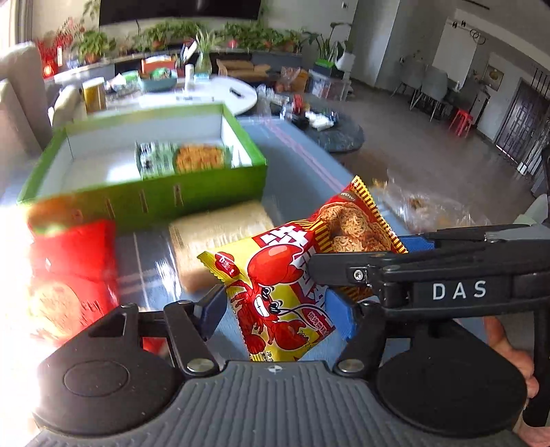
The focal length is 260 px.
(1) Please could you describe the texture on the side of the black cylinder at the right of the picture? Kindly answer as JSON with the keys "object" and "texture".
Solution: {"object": "black cylinder", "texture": "ridged bands"}
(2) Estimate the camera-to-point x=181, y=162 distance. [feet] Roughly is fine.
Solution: 1 ft
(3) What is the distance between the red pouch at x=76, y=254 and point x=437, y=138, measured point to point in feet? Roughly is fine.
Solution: 12 ft
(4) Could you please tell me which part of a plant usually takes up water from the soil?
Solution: The roots
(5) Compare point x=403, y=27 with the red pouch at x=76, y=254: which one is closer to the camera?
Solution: the red pouch at x=76, y=254
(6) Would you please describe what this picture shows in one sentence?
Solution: A black gripper is near a crinkly, colourful packet above a table with several other items, in a room with potted plants and chairs in the background.
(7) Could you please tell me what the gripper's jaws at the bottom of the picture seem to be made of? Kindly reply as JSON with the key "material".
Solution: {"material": "black plastic"}
